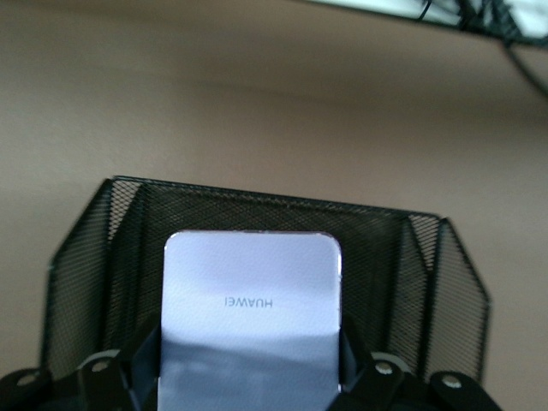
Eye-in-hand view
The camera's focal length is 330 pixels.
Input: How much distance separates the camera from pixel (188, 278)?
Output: About 0.136 m.
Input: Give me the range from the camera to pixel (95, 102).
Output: Roughly 0.285 m from the viewpoint.
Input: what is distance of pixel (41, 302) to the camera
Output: Somewhere near 0.285 m.
